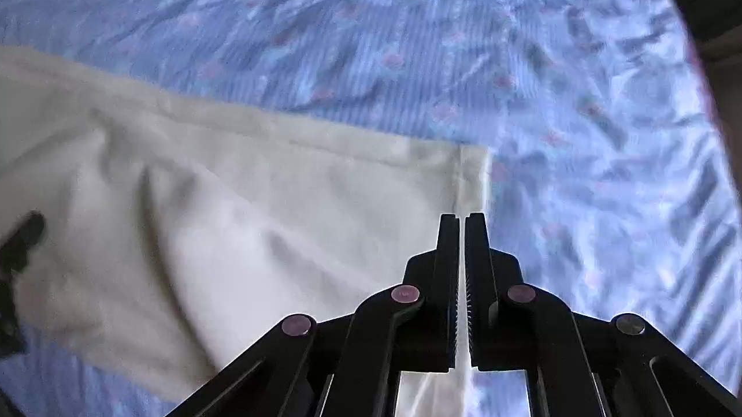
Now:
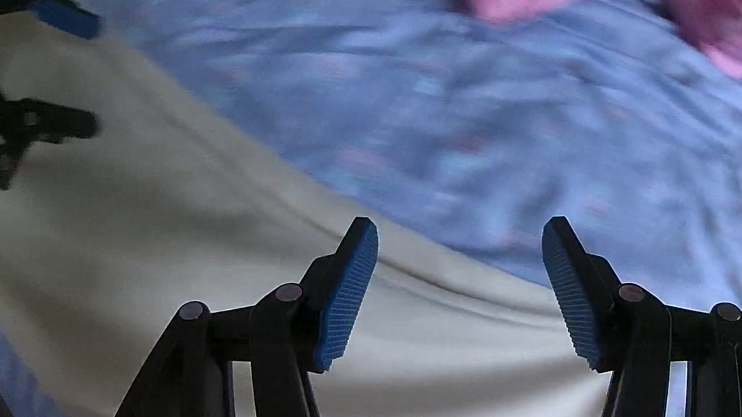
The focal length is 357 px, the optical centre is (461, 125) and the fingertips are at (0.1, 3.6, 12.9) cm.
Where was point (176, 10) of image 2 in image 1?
[90, 26]
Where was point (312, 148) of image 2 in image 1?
[180, 73]
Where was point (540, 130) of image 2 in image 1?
[335, 16]
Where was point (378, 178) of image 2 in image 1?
[220, 78]
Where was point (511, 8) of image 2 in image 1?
out of view
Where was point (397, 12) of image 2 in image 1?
out of view
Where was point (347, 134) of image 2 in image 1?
[200, 58]
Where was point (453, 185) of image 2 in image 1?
[268, 69]
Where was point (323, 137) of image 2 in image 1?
[187, 64]
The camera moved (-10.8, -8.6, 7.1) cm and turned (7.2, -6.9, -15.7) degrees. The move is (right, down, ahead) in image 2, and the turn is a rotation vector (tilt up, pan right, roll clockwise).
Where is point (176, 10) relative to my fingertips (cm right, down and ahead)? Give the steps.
In image 1: (90, 26)
Lens distortion: too large to triangulate
Depth by eye ≈ 19.3 cm
Right of the camera ≈ -21.4 cm
Down from the camera ≈ -8.7 cm
Offset = (right, down, depth) - fingertips = (-21.4, -8.7, 19.3) - (0.1, 3.6, 12.9) = (-21.5, -12.3, 6.4) cm
Between the fingers? no
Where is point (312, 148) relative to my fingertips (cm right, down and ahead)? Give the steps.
In image 1: (180, 73)
Lens distortion: too large to triangulate
Depth by eye ≈ 19.6 cm
Right of the camera ≈ -8.7 cm
Down from the camera ≈ 1.3 cm
Offset = (right, down, depth) - fingertips = (-8.7, 1.3, 19.6) - (0.1, 3.6, 12.9) = (-8.8, -2.3, 6.7) cm
Between the fingers? no
